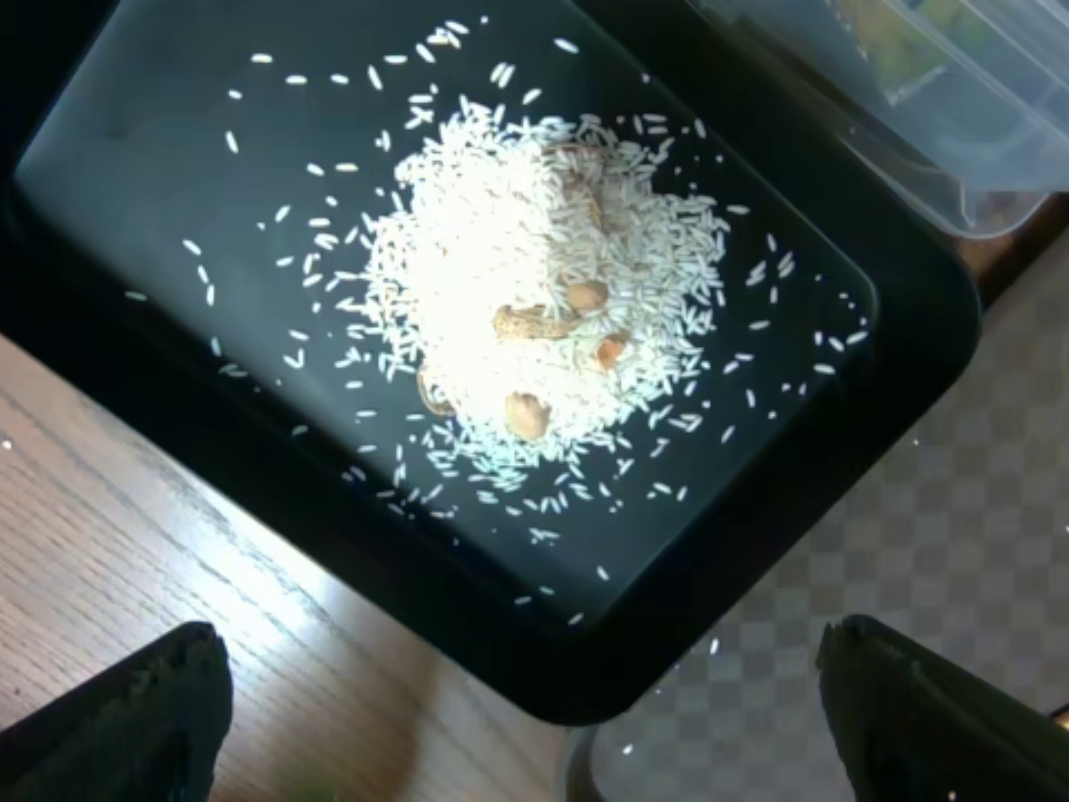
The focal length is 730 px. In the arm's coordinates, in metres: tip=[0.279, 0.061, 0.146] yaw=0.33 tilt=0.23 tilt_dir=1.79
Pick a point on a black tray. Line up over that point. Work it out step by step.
Black tray: at (114, 179)
Going straight down, the gripper lands at: (506, 403)
Gap right in the image ≈ -0.125 m
Gap up in the image ≈ 0.071 m
Image right, in the arm's axes = (cos(yaw), sin(yaw)) = (cos(0.33), sin(0.33)) = (0.946, 0.324)
Image up, in the arm's axes = (-sin(yaw), cos(yaw)) = (-0.324, 0.946)
Move = gap right × image right + gap up × image up = -0.125 × (0.946, 0.324) + 0.071 × (-0.324, 0.946) = (-0.141, 0.027) m
Goal = tip + move = (0.279, 0.061) + (-0.141, 0.027) = (0.138, 0.088) m
Length of the move = √((-0.141)² + 0.027²) = 0.144 m
Lined up already (within 0.02 m)? 0.144 ≥ 0.02, so no
